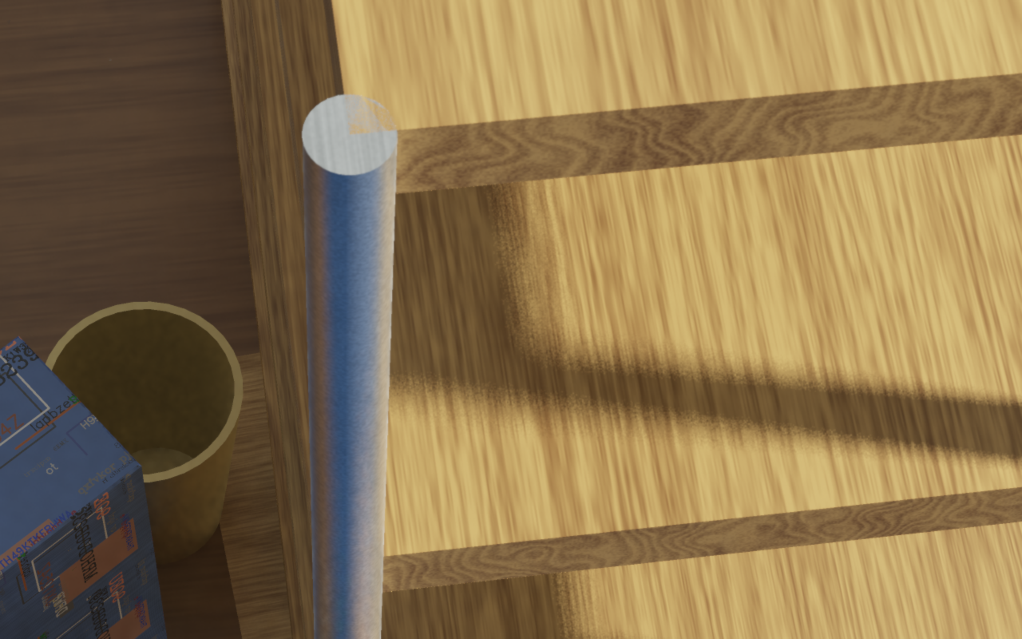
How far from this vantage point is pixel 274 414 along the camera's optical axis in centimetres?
104.3

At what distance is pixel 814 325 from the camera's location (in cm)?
55.5

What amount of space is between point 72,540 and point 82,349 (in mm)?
135

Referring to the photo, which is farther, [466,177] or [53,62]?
[53,62]

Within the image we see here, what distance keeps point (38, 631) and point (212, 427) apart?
0.481 ft

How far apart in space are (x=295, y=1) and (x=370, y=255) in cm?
18.5

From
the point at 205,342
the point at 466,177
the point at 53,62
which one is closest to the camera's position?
the point at 466,177

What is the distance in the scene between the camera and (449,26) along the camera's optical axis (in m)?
0.402

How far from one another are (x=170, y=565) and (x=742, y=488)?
52.7 cm

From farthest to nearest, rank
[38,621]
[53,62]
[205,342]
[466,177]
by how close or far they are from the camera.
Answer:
[53,62] → [205,342] → [38,621] → [466,177]

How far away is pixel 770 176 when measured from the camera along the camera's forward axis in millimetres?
571

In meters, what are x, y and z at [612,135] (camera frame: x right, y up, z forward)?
(0.015, 0.027, 0.403)

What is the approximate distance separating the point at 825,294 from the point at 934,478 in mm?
45

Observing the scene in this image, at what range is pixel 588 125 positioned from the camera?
1.312ft

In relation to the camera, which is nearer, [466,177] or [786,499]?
[466,177]

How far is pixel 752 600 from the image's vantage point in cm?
69.0

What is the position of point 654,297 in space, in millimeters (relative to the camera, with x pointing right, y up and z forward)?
(29, 4, 556)

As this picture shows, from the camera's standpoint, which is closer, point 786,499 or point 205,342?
point 786,499

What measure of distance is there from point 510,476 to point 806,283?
0.243 feet

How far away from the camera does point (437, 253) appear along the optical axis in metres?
0.558

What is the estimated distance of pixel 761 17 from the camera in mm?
406

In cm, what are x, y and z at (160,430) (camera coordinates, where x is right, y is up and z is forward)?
(-13.1, -4.2, 103.9)

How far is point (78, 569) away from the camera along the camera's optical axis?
87.6 centimetres
